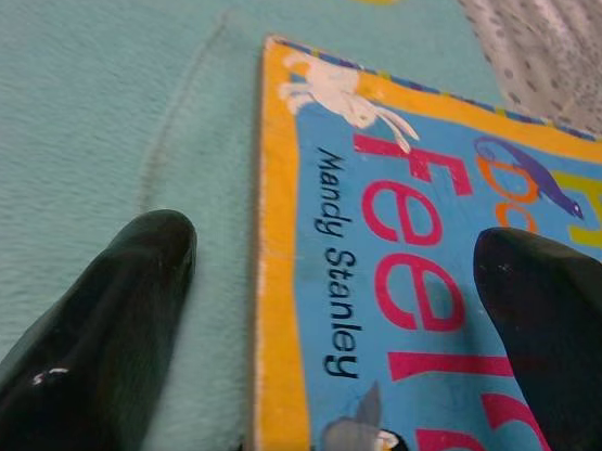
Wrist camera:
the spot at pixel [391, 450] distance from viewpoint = 9 cm.
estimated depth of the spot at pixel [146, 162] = 12 cm.
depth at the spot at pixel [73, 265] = 10 cm.
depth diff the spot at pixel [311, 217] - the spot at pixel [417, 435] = 2 cm.
